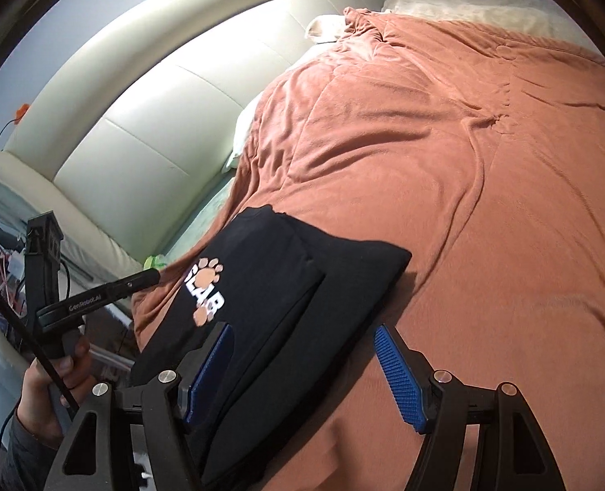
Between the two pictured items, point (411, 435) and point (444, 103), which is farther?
point (444, 103)

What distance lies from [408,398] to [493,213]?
16.5cm

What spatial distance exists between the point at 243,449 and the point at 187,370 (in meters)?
0.10

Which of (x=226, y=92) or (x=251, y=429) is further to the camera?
(x=226, y=92)

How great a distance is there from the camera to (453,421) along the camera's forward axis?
1.84 inches

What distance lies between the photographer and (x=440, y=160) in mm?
227

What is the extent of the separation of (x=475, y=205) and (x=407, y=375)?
0.17 meters

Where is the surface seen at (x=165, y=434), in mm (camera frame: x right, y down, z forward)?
(-36, 47, 44)

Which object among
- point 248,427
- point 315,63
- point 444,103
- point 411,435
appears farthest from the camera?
point 315,63

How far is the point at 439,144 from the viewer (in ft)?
0.81

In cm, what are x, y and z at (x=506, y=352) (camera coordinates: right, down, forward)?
(11.2, 5.7, 9.5)

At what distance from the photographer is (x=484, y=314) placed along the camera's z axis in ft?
0.38

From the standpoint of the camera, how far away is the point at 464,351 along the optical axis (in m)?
0.11

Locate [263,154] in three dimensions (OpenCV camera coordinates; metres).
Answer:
(-0.072, -0.171, 0.448)

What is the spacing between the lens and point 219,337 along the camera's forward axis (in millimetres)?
89

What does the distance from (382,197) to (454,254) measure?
9.5 cm

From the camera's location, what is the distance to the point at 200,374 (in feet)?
0.23

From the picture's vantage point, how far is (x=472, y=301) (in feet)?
0.41

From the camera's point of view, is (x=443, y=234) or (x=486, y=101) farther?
(x=486, y=101)

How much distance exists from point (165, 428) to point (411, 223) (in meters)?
0.20

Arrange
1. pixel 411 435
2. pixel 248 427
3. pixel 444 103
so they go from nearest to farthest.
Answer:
pixel 411 435, pixel 248 427, pixel 444 103

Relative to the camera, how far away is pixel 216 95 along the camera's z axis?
63.0 centimetres

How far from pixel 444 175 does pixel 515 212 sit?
8.2 centimetres
